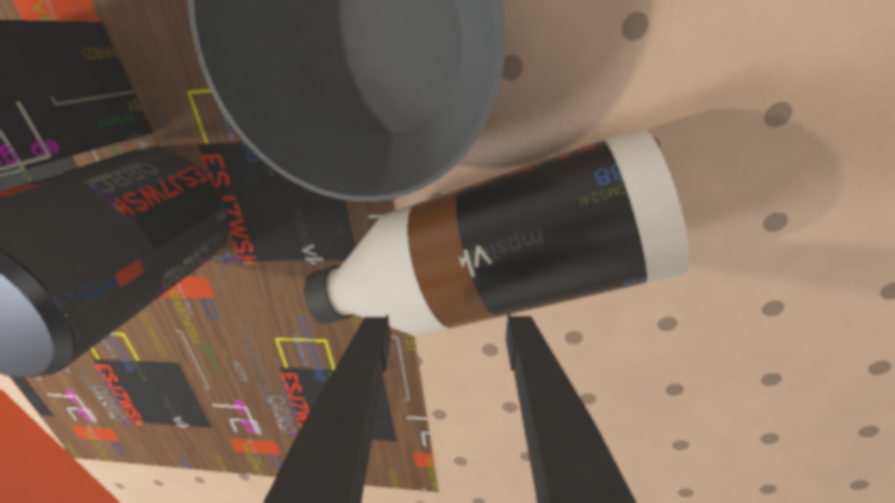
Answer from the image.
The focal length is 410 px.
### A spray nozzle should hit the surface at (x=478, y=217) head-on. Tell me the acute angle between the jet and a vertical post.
52 degrees

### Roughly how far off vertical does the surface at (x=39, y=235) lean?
0 degrees

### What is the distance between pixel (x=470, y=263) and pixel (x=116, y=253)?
153mm

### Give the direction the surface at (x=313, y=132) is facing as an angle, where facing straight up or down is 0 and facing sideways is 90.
57 degrees

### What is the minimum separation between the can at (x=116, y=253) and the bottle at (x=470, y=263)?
63mm

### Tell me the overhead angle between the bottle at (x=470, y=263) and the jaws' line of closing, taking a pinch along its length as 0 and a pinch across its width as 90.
22 degrees

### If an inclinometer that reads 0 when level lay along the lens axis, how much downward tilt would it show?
61 degrees

